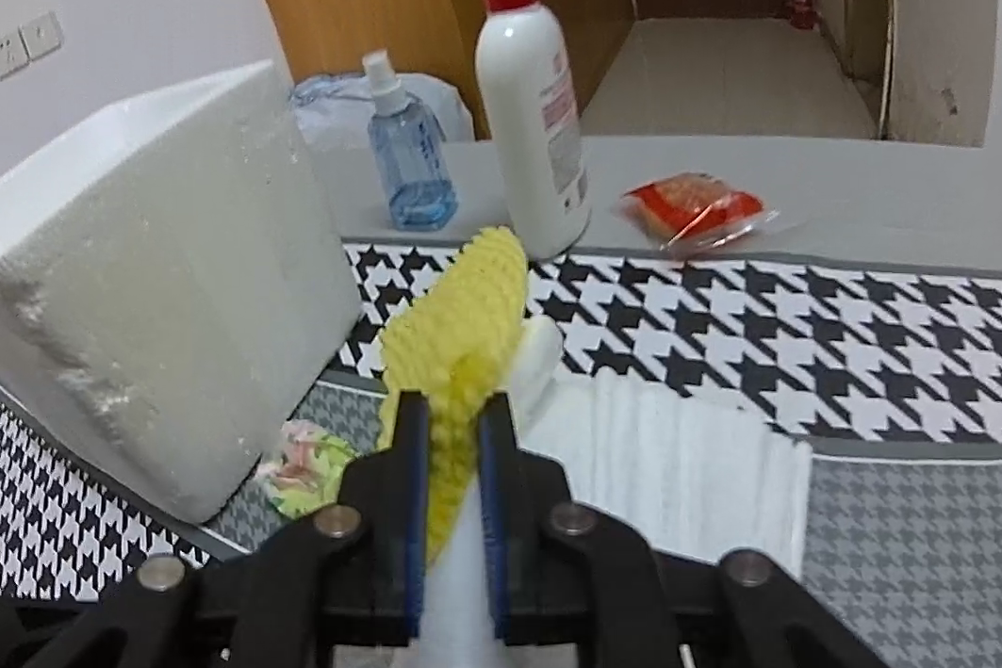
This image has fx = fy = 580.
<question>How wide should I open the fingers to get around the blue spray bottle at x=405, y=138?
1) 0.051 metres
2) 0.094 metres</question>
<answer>1</answer>
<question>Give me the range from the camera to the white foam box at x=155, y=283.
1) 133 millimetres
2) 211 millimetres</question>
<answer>2</answer>
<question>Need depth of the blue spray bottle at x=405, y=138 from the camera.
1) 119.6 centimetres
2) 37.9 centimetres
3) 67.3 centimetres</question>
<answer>2</answer>
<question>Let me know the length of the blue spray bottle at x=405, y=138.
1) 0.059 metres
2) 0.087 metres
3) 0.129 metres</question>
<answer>3</answer>
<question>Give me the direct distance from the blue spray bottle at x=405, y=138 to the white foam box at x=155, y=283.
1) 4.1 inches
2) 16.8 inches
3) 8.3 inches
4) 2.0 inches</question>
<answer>3</answer>
